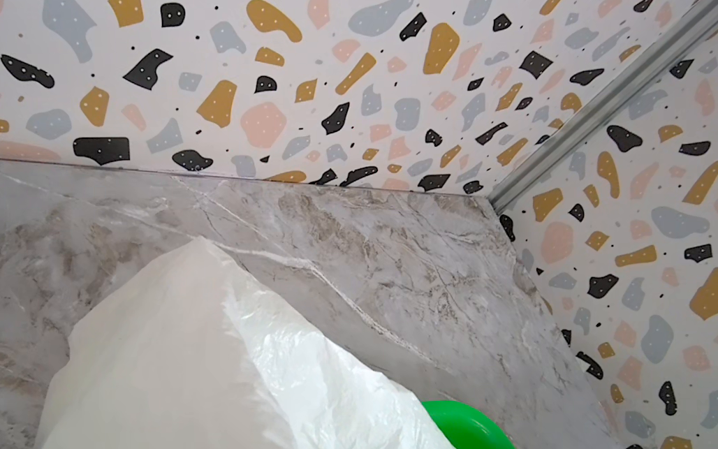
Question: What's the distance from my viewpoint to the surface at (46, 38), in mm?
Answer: 351

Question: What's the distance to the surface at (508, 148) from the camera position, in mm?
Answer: 793

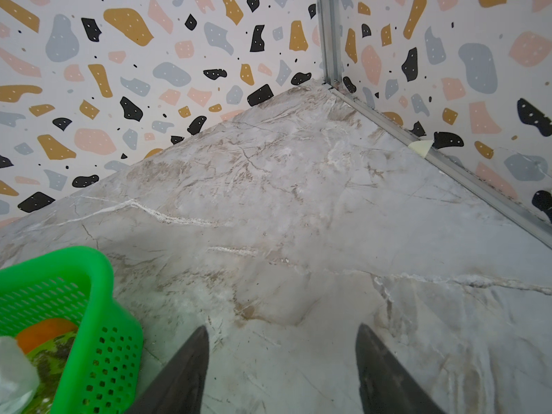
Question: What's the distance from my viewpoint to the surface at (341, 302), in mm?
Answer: 218

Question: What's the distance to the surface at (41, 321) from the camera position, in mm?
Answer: 238

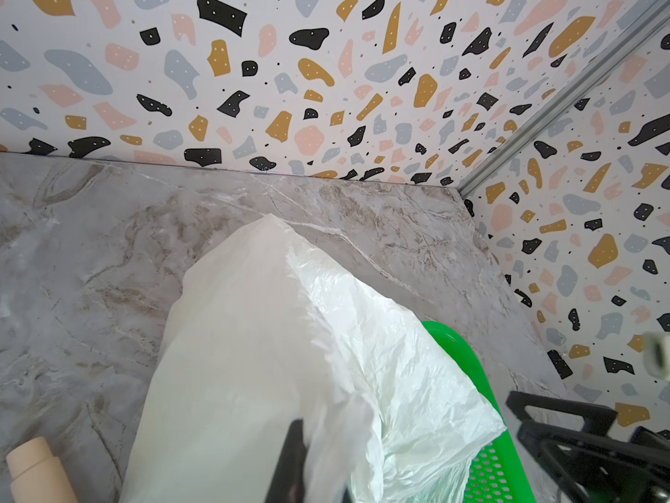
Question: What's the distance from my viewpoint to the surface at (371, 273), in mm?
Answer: 530

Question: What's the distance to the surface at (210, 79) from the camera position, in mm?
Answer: 374

